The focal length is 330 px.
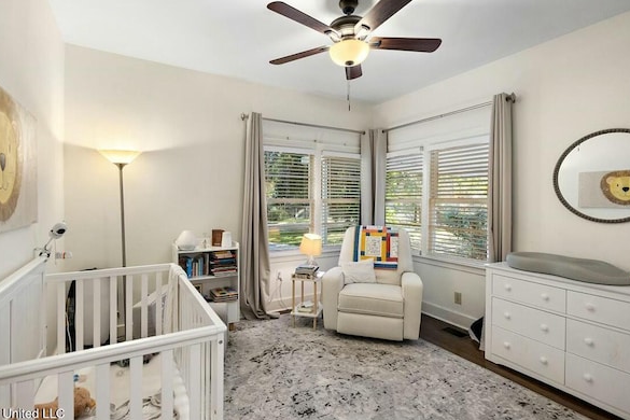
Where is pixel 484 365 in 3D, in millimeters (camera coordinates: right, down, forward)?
(1303, 1199, 2539)

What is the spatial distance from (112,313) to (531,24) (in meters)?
3.54

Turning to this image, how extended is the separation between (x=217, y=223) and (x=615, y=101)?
3483 mm

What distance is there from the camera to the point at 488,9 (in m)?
2.17

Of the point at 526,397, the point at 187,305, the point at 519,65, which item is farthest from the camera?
the point at 519,65

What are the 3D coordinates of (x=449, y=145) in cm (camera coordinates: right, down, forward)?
(144, -69, 348)

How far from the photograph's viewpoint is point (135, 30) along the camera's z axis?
97.8 inches

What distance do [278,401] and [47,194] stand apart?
2.06 metres

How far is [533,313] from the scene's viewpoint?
7.64 feet

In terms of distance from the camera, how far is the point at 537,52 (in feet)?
8.87

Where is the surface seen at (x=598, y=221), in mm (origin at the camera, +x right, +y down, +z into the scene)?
(2061, 81, 2377)

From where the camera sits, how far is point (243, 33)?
2.51m

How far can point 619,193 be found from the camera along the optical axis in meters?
2.26

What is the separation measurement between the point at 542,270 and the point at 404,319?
1111 mm

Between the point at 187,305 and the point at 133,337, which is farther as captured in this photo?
the point at 133,337

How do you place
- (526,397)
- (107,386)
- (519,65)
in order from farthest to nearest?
1. (519,65)
2. (526,397)
3. (107,386)

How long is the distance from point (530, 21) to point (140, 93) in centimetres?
327

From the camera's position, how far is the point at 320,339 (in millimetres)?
2972

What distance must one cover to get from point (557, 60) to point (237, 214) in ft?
10.5

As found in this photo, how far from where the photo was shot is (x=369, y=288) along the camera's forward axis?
10.0ft

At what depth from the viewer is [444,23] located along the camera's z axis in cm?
234

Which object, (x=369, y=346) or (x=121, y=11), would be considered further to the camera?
(x=369, y=346)
